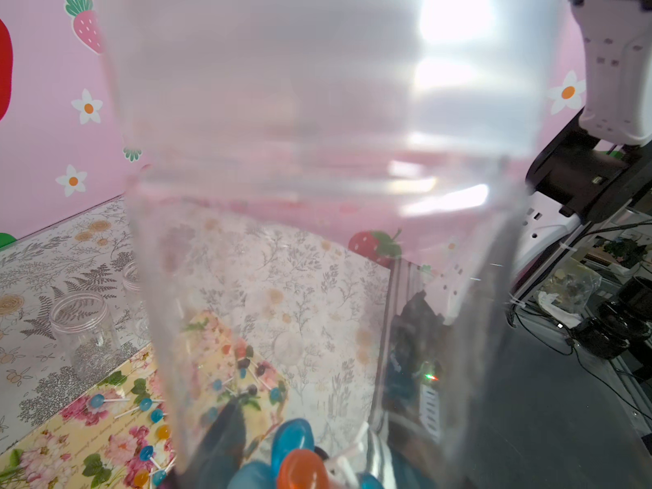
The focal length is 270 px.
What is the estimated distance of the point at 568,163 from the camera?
33.7cm

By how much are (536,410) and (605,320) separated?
323 mm

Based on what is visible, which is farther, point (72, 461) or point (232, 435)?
point (72, 461)

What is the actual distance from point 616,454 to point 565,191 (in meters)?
0.470

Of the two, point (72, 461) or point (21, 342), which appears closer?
point (72, 461)

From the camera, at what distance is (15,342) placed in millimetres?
373

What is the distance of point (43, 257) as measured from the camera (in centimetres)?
48.6

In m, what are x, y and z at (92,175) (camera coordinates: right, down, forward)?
(-0.523, -0.145, 0.602)

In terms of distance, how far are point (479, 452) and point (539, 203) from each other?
0.356m

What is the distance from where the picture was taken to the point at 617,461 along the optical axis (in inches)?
18.26

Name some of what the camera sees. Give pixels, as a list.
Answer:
- empty clear jar (83, 334)

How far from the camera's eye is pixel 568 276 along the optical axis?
776 millimetres

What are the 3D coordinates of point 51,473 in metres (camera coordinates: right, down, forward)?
(-0.300, 0.234, 0.281)

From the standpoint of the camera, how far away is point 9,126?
0.450m

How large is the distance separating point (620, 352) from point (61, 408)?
106.2 cm

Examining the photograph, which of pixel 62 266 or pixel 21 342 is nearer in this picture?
pixel 21 342

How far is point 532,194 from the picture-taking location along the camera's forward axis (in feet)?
1.208

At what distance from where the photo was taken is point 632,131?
27.1cm
